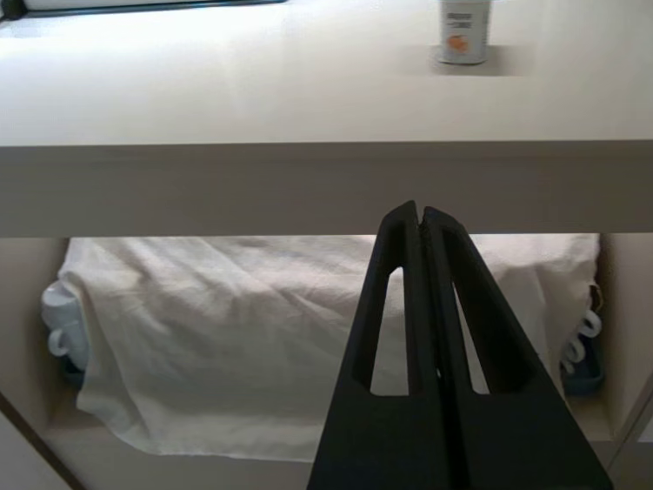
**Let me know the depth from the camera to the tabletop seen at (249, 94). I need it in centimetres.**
50.2 cm

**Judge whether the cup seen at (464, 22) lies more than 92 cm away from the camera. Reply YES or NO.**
NO

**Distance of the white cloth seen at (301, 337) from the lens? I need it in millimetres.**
776 mm

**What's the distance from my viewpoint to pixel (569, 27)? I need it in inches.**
22.3 in

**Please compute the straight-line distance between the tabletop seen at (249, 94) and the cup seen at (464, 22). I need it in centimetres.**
20.1 cm

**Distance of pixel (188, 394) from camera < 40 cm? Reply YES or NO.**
NO

